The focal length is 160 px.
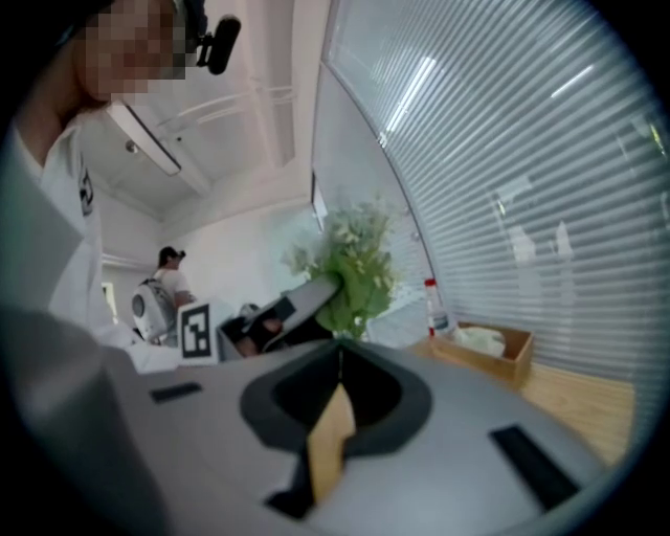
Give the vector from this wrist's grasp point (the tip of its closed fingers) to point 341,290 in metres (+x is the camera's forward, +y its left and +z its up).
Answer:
(0.056, -0.010, 0.026)

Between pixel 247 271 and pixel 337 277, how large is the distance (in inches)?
101.02

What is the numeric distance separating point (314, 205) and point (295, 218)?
0.389m

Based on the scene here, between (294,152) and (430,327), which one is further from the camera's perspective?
(294,152)

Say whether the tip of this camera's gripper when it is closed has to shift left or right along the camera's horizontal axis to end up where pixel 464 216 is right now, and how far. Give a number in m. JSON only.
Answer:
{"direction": "right", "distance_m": 0.331}

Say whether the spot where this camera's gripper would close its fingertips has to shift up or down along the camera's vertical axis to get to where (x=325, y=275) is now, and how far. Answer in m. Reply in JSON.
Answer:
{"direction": "up", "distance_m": 0.042}

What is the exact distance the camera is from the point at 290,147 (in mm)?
2491

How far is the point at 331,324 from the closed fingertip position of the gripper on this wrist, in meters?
0.055

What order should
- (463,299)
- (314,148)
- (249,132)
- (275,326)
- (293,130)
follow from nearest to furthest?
(275,326) → (463,299) → (314,148) → (249,132) → (293,130)

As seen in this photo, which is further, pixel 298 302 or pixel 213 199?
pixel 213 199

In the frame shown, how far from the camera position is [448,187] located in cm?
34.8

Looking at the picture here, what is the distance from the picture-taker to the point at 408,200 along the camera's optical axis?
49.7 cm

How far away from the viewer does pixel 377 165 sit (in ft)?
1.940

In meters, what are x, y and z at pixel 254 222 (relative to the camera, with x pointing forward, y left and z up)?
(2.408, 1.395, 0.703)

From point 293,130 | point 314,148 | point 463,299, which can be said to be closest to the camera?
point 463,299

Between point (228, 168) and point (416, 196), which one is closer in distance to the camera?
point (416, 196)

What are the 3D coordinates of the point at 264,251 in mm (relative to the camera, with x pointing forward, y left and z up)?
(2361, 1176, 202)

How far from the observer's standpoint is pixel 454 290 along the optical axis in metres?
0.427

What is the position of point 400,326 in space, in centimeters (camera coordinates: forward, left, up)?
(80.6, -34.2, -34.1)

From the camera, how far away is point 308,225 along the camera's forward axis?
250.6cm

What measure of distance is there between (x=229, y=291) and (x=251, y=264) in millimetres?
571

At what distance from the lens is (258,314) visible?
13.3 cm

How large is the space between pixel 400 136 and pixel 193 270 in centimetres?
325.4

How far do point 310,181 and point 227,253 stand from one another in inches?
69.03

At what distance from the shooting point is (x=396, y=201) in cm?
55.7

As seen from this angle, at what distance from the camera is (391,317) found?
2.972 feet

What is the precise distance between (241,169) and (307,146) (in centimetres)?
181.2
